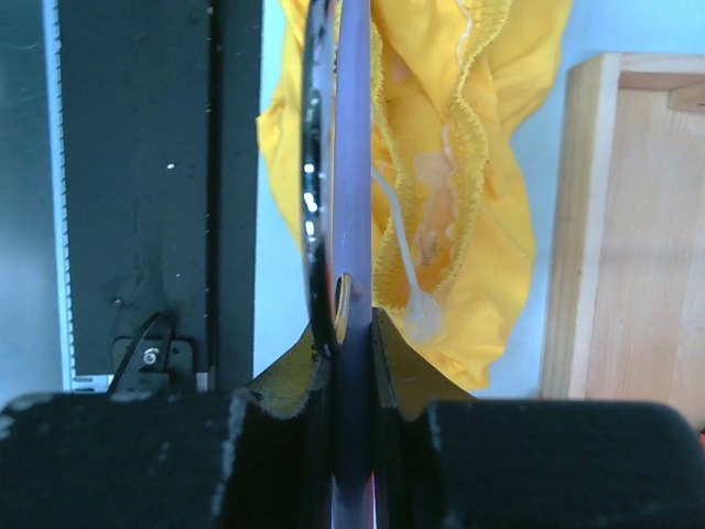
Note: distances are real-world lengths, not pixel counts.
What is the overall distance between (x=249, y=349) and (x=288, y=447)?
371 mm

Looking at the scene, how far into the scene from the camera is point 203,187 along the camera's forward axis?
0.372 meters

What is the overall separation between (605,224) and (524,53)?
6.91 inches

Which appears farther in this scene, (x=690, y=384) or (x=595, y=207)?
(x=690, y=384)

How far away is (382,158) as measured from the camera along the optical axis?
1.045ft

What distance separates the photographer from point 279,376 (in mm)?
88

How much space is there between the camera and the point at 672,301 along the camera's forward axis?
416 mm

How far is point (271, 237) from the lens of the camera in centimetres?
38.5

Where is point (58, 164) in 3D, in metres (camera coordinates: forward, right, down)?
(0.358, -0.251, -0.086)

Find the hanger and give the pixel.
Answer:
(355,165)

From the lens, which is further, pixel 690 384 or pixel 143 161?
pixel 690 384

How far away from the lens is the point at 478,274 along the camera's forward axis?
1.199 ft

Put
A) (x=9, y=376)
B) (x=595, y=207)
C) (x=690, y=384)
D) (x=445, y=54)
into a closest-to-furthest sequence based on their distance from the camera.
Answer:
1. (x=445, y=54)
2. (x=595, y=207)
3. (x=9, y=376)
4. (x=690, y=384)

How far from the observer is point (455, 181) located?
29.2cm

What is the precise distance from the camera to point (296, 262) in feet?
1.279

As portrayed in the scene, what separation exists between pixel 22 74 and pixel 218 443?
1.438 feet

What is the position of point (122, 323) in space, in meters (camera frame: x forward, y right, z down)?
(0.382, -0.209, 0.050)

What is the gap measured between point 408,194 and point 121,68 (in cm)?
25.9
